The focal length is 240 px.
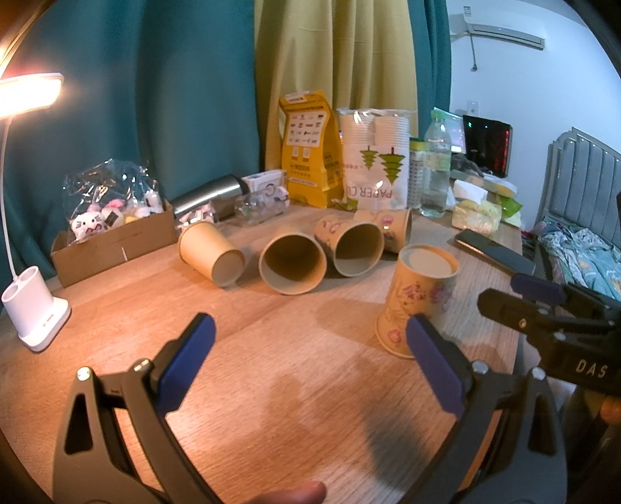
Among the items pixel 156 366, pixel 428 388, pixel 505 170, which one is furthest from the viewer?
pixel 505 170

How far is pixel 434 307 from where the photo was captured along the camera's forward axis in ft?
0.54

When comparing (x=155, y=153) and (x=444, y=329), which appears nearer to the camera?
(x=444, y=329)

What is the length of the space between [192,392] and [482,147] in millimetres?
2238

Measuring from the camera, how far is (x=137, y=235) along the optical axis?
13.22 inches

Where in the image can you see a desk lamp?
(35,310)

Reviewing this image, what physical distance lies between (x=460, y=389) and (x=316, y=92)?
19.76 inches

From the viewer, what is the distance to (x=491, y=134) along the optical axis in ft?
4.48

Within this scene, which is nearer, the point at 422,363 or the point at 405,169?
the point at 422,363

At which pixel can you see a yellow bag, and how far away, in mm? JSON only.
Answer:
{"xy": [311, 151], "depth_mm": 489}

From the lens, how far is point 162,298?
0.26 m

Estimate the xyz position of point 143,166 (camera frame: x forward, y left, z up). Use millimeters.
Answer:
(379, 342, 176)

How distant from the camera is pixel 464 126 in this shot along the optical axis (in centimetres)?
139.1

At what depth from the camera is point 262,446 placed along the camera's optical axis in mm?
121

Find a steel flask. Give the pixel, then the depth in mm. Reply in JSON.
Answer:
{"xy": [210, 194], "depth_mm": 441}

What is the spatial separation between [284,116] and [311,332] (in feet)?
1.70

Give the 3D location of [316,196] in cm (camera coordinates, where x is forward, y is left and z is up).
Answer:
(53.1, -1.6, 12.5)

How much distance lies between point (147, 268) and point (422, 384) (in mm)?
393

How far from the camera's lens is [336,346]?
0.21m

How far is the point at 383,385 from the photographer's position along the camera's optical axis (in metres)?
0.17
